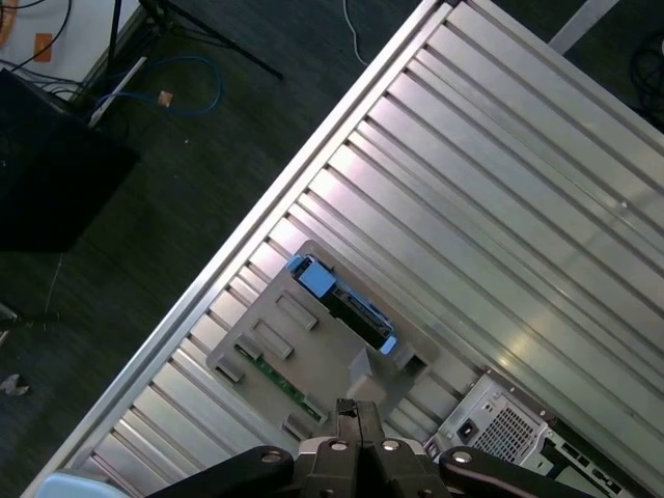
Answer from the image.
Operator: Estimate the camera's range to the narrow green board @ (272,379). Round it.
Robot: 0.49 metres.
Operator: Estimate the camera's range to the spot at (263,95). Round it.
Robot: 1.39 metres.
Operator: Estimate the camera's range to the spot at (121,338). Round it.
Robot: 1.37 metres.
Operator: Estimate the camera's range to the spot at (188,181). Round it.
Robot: 1.39 metres.
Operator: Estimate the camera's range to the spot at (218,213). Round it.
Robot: 1.38 metres.
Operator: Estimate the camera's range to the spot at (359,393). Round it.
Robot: 0.37 metres.
